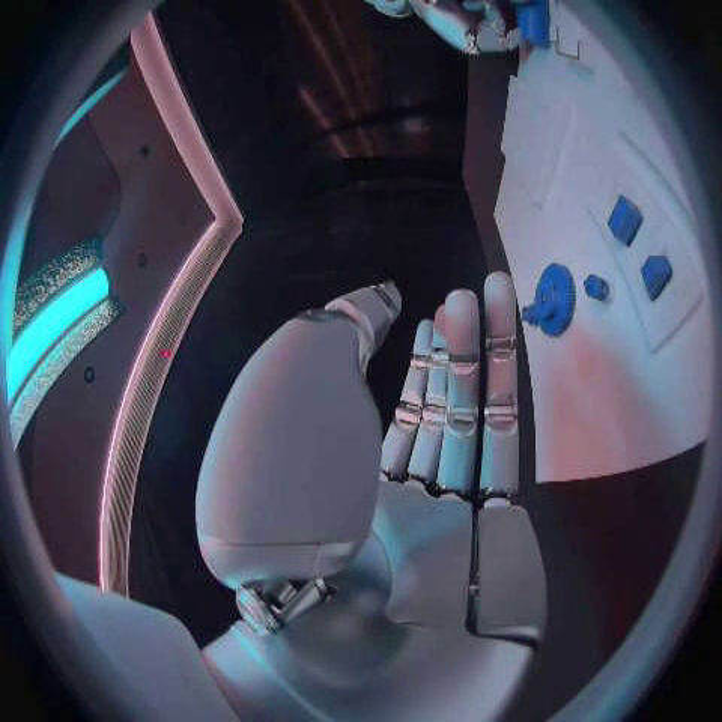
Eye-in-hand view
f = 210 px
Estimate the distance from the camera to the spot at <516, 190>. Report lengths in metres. 0.206 m
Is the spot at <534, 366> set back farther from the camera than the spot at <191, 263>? no
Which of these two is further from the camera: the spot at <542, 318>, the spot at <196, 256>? the spot at <196, 256>
